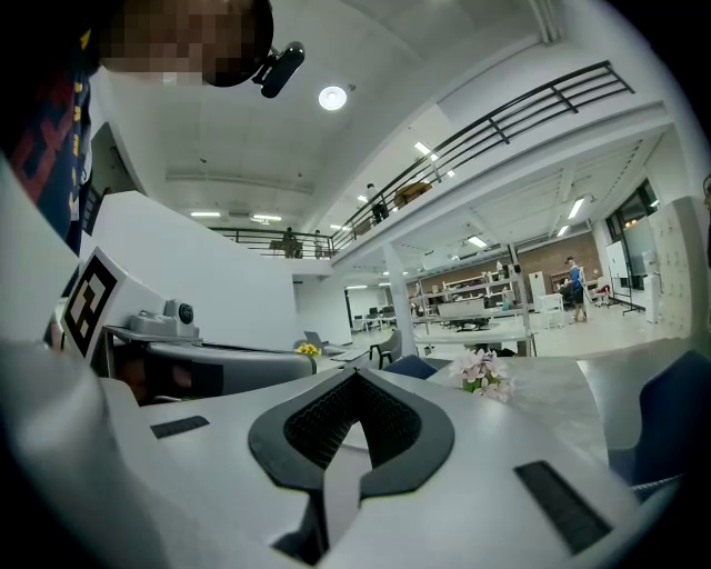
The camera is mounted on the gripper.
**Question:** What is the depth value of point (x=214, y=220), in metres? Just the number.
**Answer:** 4.97

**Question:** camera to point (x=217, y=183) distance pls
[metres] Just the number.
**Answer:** 3.81

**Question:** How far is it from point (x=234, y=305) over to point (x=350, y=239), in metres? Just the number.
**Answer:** 3.51

